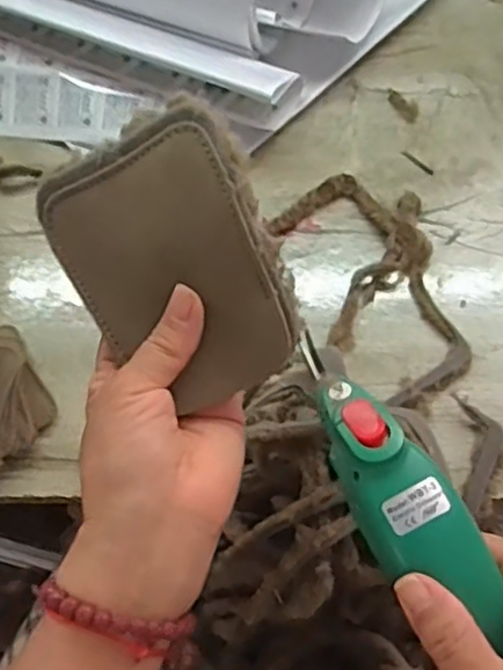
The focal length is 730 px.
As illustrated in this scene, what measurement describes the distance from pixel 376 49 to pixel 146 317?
43.4 cm

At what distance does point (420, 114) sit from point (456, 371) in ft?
0.793

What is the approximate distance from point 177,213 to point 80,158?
5.5cm

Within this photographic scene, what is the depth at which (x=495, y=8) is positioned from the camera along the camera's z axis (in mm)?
687

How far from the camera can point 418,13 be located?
0.685 meters

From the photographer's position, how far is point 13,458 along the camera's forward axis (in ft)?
1.608

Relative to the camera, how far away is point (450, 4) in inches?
27.27

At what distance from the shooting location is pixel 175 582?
11.81 inches

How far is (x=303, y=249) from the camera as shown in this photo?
1.891ft

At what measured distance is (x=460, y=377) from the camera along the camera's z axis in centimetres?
51.1

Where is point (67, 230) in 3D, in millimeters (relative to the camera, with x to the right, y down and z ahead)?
(-84, -46, 352)

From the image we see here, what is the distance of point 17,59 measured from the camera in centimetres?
65.8

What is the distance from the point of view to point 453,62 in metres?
0.659

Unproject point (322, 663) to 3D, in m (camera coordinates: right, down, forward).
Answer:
(0.043, 0.197, 0.414)

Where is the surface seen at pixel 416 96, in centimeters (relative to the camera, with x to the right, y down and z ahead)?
(14.0, -19.5, 64.1)

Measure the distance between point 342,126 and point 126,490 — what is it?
426 mm

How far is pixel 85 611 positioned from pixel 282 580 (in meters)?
0.120

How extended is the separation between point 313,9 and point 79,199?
0.405m
